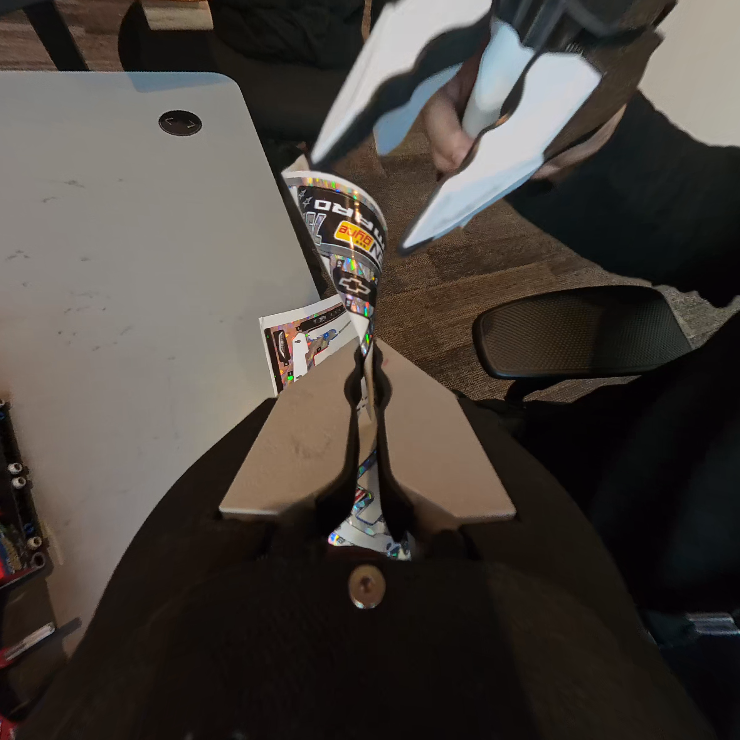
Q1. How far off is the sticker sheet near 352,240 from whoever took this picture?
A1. 11.9 cm

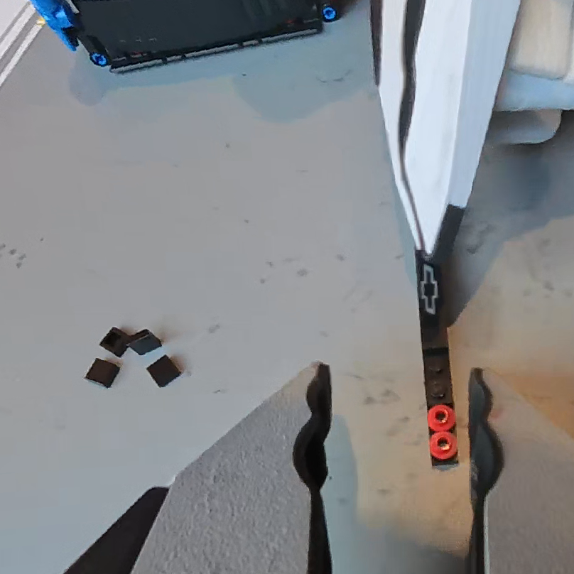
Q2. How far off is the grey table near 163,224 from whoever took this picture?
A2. 23.0 cm

